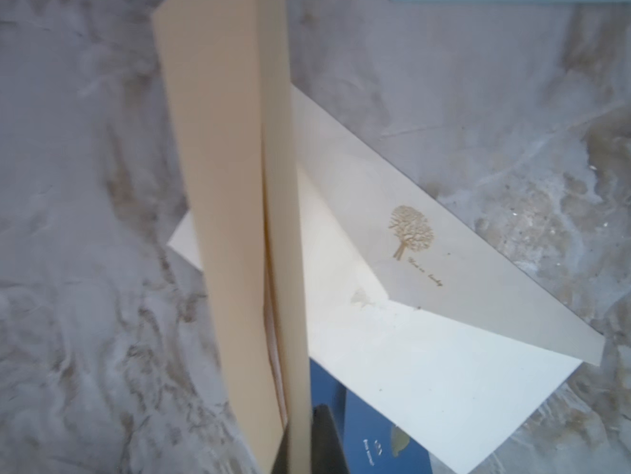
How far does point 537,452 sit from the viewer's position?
0.198 m

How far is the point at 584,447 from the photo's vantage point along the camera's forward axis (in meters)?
0.191

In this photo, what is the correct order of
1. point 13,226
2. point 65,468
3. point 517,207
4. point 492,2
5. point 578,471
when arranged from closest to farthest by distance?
point 492,2
point 517,207
point 578,471
point 13,226
point 65,468

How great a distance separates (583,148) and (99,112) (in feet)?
0.849

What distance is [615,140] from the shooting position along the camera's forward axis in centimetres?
14.5

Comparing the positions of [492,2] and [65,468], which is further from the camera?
[65,468]

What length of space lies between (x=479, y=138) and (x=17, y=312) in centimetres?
34.9

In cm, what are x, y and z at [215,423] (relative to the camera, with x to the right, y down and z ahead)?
(-7.7, 13.4, 24.6)

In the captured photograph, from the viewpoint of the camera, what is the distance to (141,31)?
6.84 inches

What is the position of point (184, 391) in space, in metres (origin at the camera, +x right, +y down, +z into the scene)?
(-0.100, 0.110, 0.243)

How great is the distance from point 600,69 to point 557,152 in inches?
1.34

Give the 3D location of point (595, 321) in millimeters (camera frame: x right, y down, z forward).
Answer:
(147, 41, 169)

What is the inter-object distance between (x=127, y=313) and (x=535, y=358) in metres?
0.264

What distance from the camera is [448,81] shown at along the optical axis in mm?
151

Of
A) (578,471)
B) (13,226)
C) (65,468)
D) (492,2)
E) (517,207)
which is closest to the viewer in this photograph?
(492,2)

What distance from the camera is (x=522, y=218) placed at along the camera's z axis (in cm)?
16.2

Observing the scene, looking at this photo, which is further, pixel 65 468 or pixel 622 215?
pixel 65 468

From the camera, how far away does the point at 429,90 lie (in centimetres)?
15.4

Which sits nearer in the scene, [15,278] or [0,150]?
[0,150]

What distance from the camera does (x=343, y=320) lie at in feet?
0.595

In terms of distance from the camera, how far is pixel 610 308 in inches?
6.53

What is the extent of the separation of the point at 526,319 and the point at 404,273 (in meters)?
0.072

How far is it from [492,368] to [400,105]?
0.472ft
